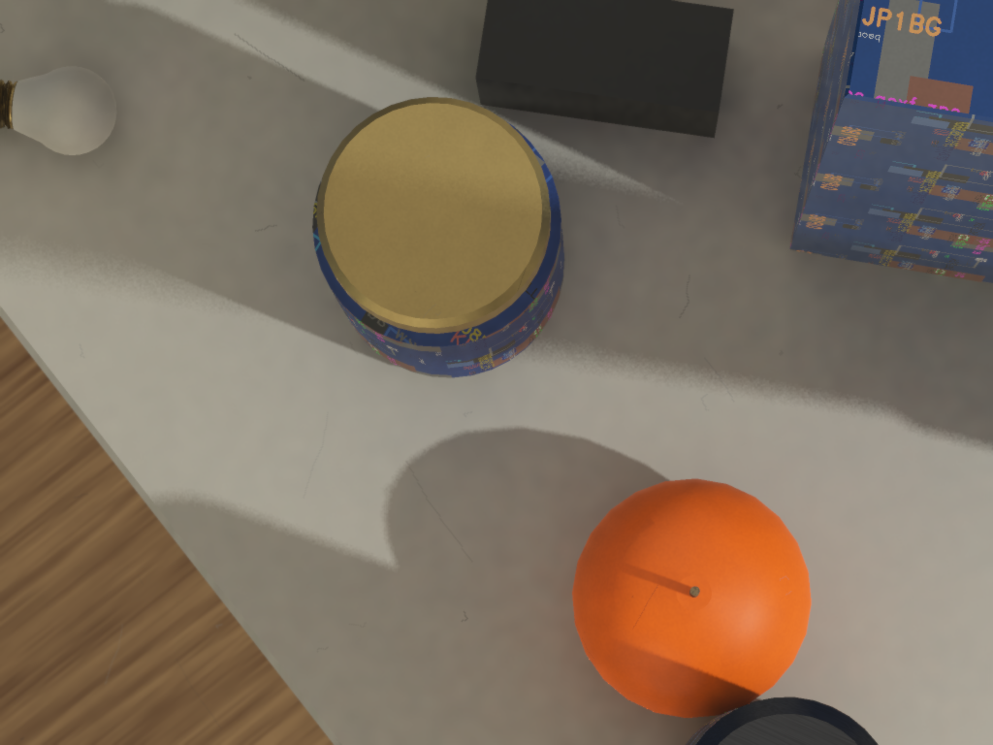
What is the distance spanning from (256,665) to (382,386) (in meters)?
0.813

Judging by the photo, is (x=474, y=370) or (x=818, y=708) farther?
(x=474, y=370)

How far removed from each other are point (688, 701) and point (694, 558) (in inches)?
1.55

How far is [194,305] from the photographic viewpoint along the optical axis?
953 millimetres

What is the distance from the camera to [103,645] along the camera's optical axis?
1.746m

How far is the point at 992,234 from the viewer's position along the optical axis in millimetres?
866

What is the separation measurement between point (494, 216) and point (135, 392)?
146 mm

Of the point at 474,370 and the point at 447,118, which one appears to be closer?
the point at 447,118

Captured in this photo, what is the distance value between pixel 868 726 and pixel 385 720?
5.27 inches

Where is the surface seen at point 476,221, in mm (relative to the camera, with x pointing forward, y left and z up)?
(855, 5, 38)

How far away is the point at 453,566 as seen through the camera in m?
0.942

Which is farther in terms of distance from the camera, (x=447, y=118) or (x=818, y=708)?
(x=447, y=118)

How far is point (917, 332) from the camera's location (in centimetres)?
94.5

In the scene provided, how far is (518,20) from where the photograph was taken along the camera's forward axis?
0.920 metres

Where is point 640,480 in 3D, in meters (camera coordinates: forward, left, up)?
(0.943, -0.040, -0.030)

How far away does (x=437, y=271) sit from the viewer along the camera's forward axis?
85.4 centimetres

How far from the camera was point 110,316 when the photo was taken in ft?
3.127
